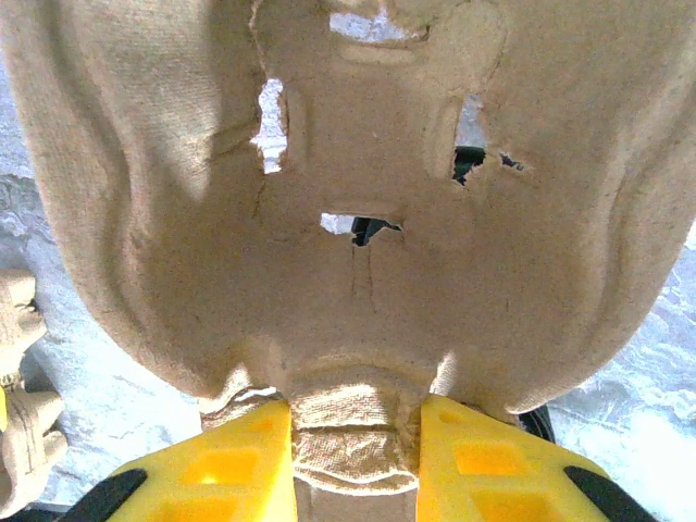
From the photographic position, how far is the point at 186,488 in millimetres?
59

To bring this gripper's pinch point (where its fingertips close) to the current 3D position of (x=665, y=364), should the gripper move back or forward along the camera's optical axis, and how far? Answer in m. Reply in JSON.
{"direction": "forward", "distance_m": 0.165}

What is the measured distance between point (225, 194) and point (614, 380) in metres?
0.278

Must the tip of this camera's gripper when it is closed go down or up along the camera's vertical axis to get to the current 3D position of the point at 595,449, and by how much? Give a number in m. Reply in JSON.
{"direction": "down", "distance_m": 0.089}

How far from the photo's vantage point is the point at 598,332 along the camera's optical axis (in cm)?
8.1

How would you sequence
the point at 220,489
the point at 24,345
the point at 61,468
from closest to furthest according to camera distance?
the point at 220,489, the point at 24,345, the point at 61,468

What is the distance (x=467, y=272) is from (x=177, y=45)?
76mm

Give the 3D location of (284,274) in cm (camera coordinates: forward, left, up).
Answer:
(10.5, 1.6, -0.3)

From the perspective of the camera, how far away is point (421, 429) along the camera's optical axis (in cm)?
7.7

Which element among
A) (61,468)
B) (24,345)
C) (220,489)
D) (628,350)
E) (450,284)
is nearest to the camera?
(220,489)

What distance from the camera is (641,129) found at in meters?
0.068

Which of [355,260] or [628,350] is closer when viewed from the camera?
[355,260]

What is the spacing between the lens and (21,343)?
34.7 cm

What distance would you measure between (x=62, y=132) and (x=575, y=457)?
0.303 feet

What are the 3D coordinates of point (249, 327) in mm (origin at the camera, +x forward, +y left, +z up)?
(94, 22, -15)

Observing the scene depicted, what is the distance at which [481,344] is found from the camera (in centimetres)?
9.2

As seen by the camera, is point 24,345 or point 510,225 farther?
point 24,345

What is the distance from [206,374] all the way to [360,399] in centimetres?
3.2

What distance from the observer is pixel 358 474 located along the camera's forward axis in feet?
0.301

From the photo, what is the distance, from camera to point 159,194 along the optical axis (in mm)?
76

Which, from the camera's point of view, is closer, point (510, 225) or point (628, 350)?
point (510, 225)

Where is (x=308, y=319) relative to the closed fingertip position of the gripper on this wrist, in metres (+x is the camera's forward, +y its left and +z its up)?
(0.002, 0.010, 0.022)

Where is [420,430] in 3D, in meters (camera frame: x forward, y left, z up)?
(0.077, -0.013, -0.031)

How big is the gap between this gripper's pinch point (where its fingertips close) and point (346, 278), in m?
0.033

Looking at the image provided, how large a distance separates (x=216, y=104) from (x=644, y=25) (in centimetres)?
7.3

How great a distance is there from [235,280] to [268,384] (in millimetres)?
25

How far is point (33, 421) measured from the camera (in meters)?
0.351
